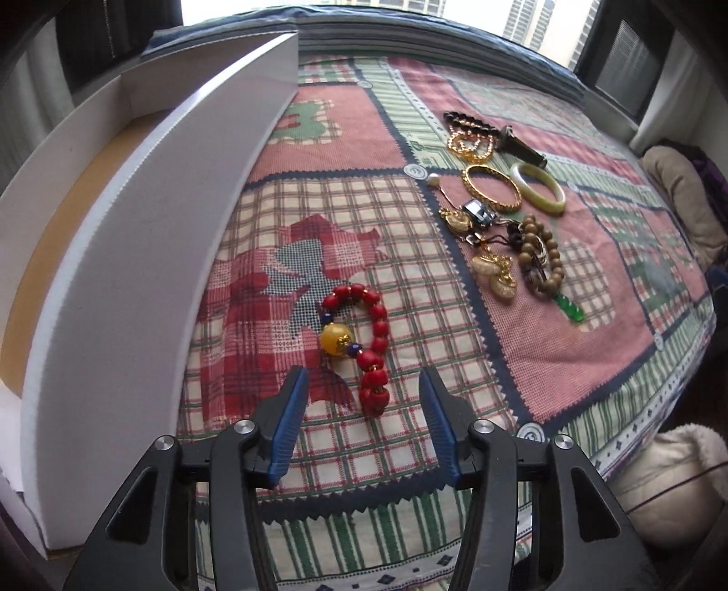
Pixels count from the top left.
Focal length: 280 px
In this photo, of the green jade pendant located at 570,309 and the large amber bead located at 333,339, the more distant one is the green jade pendant.
From the lens, the small silver square charm located at 478,213 is about 21 cm away.
As far as I can tell, the open cardboard box located at 150,218 is 10 cm from the camera.
The straight-line distance between the dark-strapped wristwatch located at 523,148 and the patchwork plaid bedspread located at 409,345 is 29 cm.
Going straight from the open cardboard box located at 150,218 to point 282,272 covers 9 cm.
